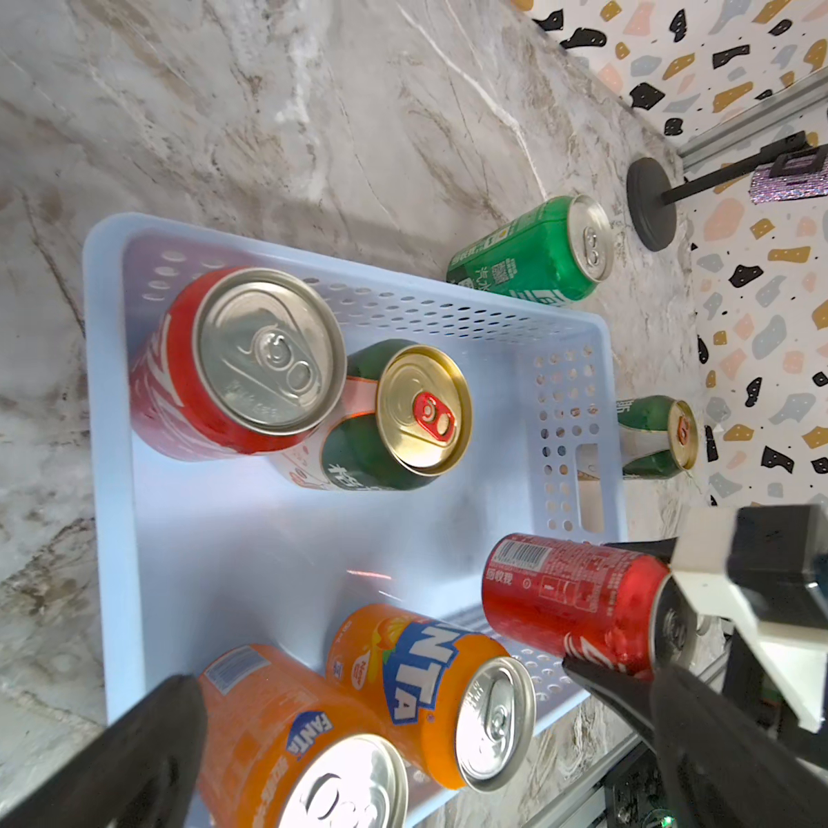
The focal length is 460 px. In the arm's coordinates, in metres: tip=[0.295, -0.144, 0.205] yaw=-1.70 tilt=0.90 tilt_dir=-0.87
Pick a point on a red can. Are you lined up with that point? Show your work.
Red can: pixel (588, 602)
Spot straight below the gripper: (187, 583)
Offset right in the picture ≈ 0.161 m
Offset up in the picture ≈ -0.009 m
Picture right, in the arm's axes = (cos(yaw), sin(yaw)) = (cos(-1.70), sin(-1.70)) = (-0.129, -0.992)
Picture up, in the arm's axes = (-sin(yaw), cos(yaw)) = (0.992, -0.129)
Move = offset right × picture right + offset up × picture up = 0.161 × (-0.129, -0.992) + (-0.009) × (0.992, -0.129) = (-0.030, -0.159) m
New position = tip + move = (0.295, -0.144) + (-0.030, -0.159) = (0.265, -0.303) m
Length of the move = √((-0.030)² + (-0.159)²) = 0.162 m
Lined up (within 0.02 m)? 0.162 ≥ 0.02, so no
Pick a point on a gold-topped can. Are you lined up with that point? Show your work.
Gold-topped can: pixel (390, 438)
Spot straight below the gripper: (187, 583)
Offset right in the picture ≈ 0.045 m
Offset up in the picture ≈ 0.062 m
Picture right, in the arm's axes = (cos(yaw), sin(yaw)) = (cos(-1.70), sin(-1.70)) = (-0.129, -0.992)
Picture up, in the arm's axes = (-sin(yaw), cos(yaw)) = (0.992, -0.129)
Move = offset right × picture right + offset up × picture up = 0.045 × (-0.129, -0.992) + 0.062 × (0.992, -0.129) = (0.056, -0.053) m
New position = tip + move = (0.295, -0.144) + (0.056, -0.053) = (0.351, -0.197) m
Length of the move = √(0.056² + (-0.053)²) = 0.077 m
Lined up (within 0.02 m)? 0.077 ≥ 0.02, so no
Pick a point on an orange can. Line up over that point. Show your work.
Orange can: pixel (441, 682)
Spot straight below the gripper: (187, 583)
Offset right in the picture ≈ 0.085 m
Offset up in the picture ≈ -0.037 m
Picture right, in the arm's axes = (cos(yaw), sin(yaw)) = (cos(-1.70), sin(-1.70)) = (-0.129, -0.992)
Picture up, in the arm's axes = (-sin(yaw), cos(yaw)) = (0.992, -0.129)
Move = offset right × picture right + offset up × picture up = 0.085 × (-0.129, -0.992) + (-0.037) × (0.992, -0.129) = (-0.048, -0.080) m
New position = tip + move = (0.295, -0.144) + (-0.048, -0.080) = (0.247, -0.224) m
Length of the move = √((-0.048)² + (-0.080)²) = 0.093 m
Lined up before moving (within 0.02 m)? 0.093 ≥ 0.02, so no
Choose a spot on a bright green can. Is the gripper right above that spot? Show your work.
Bright green can: pixel (542, 260)
Spot straight below the gripper: (187, 583)
Offset right in the picture ≈ 0.172 m
Offset up in the picture ≈ 0.183 m
Picture right, in the arm's axes = (cos(yaw), sin(yaw)) = (cos(-1.70), sin(-1.70)) = (-0.129, -0.992)
Picture up, in the arm's axes = (-sin(yaw), cos(yaw)) = (0.992, -0.129)
Move = offset right × picture right + offset up × picture up = 0.172 × (-0.129, -0.992) + 0.183 × (0.992, -0.129) = (0.159, -0.194) m
New position = tip + move = (0.295, -0.144) + (0.159, -0.194) = (0.454, -0.338) m
Length of the move = √(0.159² + (-0.194)²) = 0.251 m
Lined up (within 0.02 m)? 0.251 ≥ 0.02, so no
